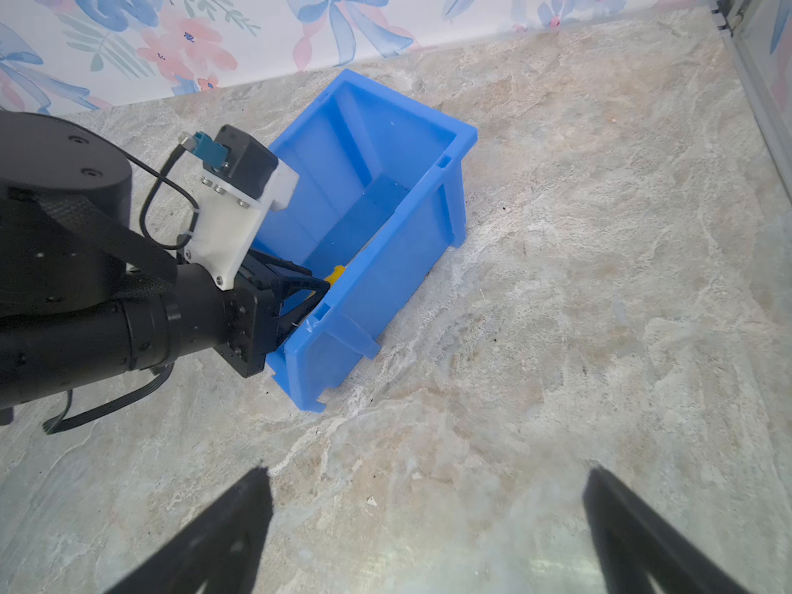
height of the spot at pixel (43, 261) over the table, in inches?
8.6 inches

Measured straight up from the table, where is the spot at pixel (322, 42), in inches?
0.6 inches

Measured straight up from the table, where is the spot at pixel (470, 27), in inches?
0.0 inches

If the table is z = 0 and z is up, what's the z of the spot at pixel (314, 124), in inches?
4.1 inches

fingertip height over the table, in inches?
7.9 inches

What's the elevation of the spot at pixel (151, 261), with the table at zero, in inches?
7.3 inches

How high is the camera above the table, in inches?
12.0 inches

